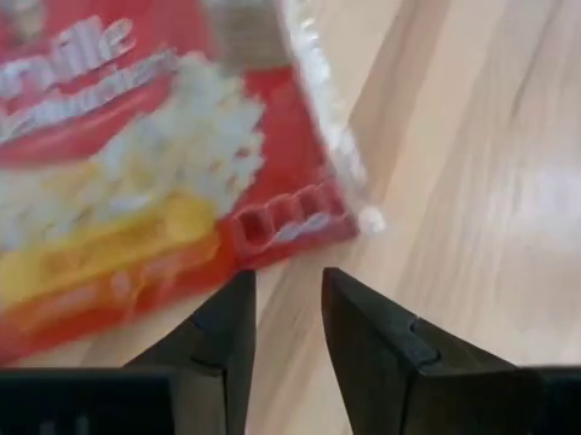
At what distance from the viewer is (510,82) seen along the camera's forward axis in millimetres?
193

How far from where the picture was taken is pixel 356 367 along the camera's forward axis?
8.1 cm

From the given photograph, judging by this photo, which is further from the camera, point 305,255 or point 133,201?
point 305,255

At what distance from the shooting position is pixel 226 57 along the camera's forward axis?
13.5 cm

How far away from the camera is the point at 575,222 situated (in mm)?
204

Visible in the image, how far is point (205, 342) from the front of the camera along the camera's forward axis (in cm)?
6.3

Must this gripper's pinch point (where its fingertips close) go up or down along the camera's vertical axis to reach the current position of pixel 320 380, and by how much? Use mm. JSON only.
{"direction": "down", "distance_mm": 38}

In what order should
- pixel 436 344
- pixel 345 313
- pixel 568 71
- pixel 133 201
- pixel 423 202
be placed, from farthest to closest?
pixel 568 71
pixel 423 202
pixel 133 201
pixel 345 313
pixel 436 344

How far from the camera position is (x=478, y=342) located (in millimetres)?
175

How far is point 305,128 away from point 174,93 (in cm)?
4.6

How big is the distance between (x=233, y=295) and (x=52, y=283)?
0.060m

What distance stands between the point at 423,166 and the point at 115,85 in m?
0.122

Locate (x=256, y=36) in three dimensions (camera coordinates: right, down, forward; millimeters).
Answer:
(-12, -64, 138)

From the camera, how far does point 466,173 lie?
17.7 centimetres

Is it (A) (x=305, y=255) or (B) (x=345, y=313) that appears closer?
(B) (x=345, y=313)

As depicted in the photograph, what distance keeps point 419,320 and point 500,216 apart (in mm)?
131

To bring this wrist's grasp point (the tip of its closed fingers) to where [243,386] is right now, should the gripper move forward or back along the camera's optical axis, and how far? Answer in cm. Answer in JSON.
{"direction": "back", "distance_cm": 3.2}

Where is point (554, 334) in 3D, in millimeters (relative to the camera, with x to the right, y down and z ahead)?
(124, 55, 196)

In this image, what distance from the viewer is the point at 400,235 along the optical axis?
0.162m

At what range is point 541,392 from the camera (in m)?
0.037

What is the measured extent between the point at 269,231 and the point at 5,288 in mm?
80

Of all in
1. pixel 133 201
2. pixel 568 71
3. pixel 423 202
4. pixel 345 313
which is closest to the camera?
pixel 345 313

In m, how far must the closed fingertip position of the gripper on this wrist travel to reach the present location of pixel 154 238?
0.046

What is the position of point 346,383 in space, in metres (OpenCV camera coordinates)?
(0.012, 0.037, 0.087)

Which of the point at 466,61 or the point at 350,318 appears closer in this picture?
the point at 350,318

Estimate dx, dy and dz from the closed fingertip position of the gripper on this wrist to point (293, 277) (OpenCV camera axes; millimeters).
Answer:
(1, 1, 29)

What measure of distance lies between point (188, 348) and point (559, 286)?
20.1 centimetres
